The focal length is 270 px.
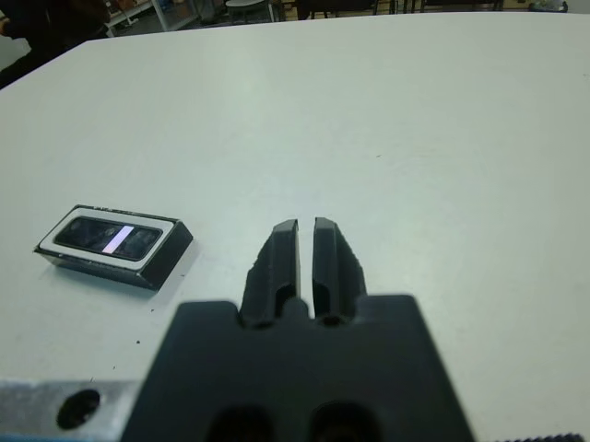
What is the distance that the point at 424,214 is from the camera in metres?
0.201

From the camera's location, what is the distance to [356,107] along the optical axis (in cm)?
30.6

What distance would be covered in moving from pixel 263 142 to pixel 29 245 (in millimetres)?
233

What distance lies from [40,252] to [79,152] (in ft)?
0.619

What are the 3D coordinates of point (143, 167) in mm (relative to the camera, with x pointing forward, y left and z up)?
(288, 170, 73)

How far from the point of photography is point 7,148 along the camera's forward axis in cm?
37.0

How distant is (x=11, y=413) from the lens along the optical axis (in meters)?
0.148

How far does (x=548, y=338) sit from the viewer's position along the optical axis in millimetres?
141

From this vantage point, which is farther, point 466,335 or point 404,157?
point 404,157

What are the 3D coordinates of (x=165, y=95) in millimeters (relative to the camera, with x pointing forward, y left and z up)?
(397, 202, 206)

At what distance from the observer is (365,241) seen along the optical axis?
0.633 ft

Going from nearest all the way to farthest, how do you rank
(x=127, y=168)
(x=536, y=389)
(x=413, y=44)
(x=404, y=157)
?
(x=536, y=389), (x=404, y=157), (x=127, y=168), (x=413, y=44)

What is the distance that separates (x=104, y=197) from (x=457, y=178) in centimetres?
32.0

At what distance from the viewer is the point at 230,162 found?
27.3 centimetres

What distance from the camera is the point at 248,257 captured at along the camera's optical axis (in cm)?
19.8

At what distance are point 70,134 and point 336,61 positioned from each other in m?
0.380

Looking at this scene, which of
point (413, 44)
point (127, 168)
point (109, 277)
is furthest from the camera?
point (413, 44)

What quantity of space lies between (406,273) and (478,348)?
0.177 feet

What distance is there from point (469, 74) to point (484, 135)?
0.421 ft

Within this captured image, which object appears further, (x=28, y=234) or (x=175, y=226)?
(x=28, y=234)

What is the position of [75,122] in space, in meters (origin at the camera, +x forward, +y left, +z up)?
(0.385, 0.327, 0.162)

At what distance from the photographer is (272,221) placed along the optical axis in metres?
0.216

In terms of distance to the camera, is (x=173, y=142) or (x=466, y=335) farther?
(x=173, y=142)
